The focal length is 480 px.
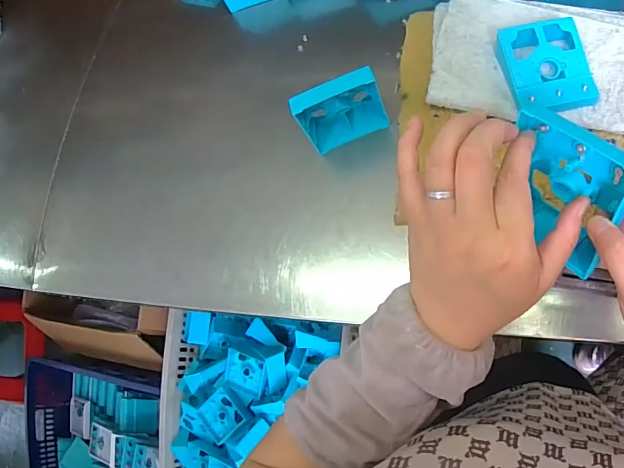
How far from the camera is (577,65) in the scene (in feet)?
1.26

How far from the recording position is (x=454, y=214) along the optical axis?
0.24 m

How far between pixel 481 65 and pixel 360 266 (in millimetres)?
235

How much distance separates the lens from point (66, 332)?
1.35 m

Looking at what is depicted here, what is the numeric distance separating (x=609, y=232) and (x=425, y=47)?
1.037 ft

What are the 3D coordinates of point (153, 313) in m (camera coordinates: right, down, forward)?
(-0.359, 0.158, 1.001)

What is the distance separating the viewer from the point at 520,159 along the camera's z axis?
0.24m

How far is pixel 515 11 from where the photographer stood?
43.5cm

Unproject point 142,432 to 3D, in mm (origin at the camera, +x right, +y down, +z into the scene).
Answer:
(-509, 514, 1191)

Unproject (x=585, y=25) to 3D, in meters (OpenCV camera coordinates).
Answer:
(0.269, -0.236, 0.409)

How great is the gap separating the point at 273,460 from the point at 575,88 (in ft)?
1.39

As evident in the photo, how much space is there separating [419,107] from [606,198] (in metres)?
0.23

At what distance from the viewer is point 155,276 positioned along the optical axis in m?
0.54

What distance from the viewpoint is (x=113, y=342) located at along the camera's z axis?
1.21m

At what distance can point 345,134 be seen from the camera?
49.6cm

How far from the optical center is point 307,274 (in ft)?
1.57

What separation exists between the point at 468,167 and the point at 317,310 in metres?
0.27
